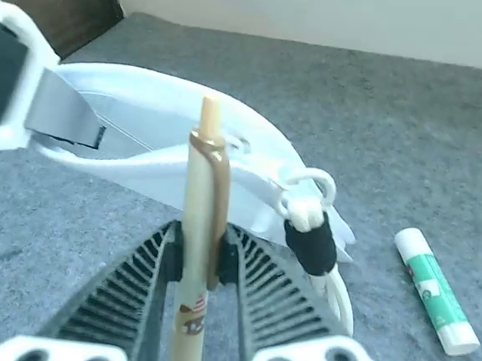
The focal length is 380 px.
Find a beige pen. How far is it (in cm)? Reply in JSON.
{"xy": [202, 210], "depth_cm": 12.2}
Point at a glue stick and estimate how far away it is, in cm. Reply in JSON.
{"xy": [432, 289], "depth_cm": 24.8}
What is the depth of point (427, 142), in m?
0.363
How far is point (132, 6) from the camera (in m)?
0.733
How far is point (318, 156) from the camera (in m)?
0.381
